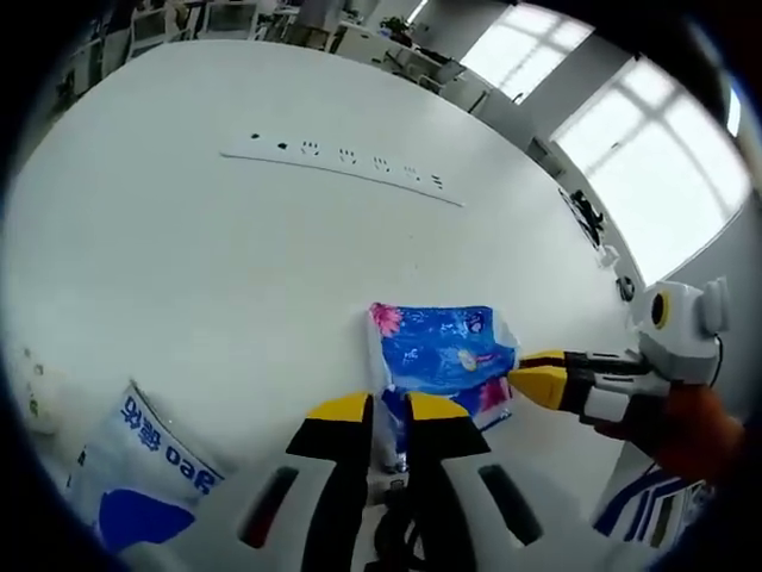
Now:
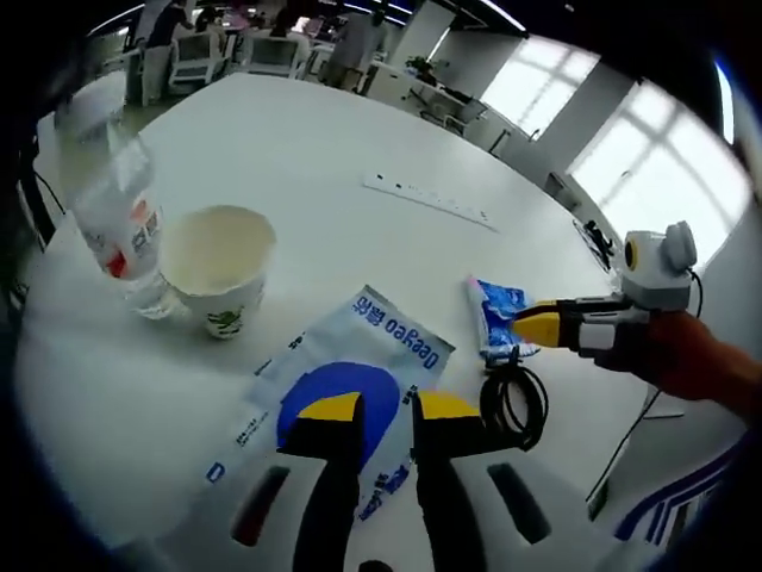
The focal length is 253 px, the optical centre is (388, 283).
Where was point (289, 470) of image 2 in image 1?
on the gripper
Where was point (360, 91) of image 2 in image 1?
[327, 51]
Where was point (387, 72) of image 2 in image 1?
[357, 32]
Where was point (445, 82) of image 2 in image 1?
[422, 43]
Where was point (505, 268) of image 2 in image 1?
[463, 268]
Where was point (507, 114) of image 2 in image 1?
[488, 77]
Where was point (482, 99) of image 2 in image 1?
[462, 61]
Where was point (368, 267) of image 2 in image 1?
[175, 312]
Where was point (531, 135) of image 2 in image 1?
[513, 98]
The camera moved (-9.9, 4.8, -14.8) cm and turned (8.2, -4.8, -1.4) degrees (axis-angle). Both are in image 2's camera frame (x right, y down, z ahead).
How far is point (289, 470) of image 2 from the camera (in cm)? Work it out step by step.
Same point in image 1: it moves with the camera, so can't triangulate
Depth ~ 5.9 cm
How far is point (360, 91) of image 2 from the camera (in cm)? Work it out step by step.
Same point in image 1: (327, 51)
Lens distortion: too large to triangulate
Depth ~ 220.8 cm
